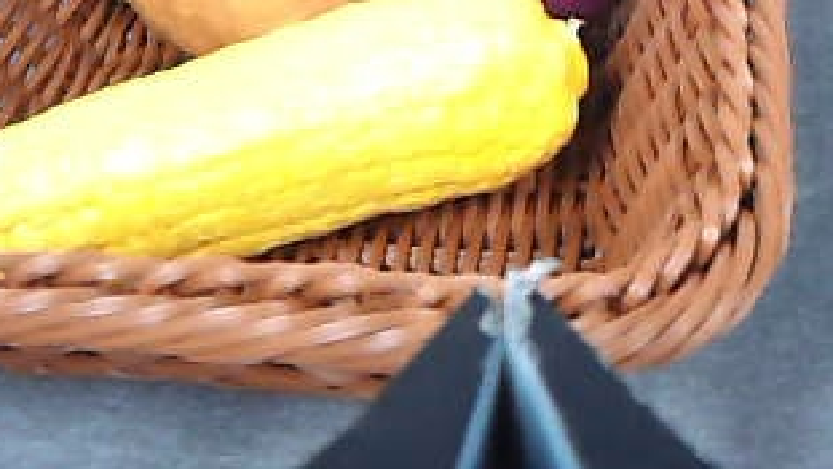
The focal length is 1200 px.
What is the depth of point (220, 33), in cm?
25.3
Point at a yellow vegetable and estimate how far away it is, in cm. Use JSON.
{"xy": [419, 97], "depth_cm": 22.7}
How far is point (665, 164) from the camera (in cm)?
21.7
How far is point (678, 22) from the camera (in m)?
0.239
